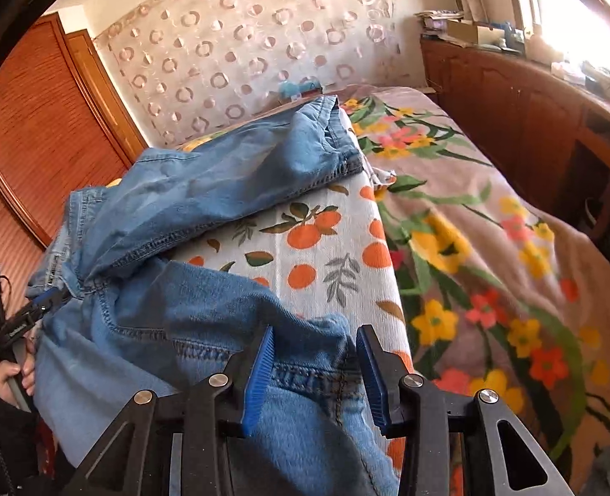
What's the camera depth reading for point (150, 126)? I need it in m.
1.88
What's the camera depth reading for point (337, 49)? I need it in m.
1.52
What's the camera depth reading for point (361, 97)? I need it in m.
1.16
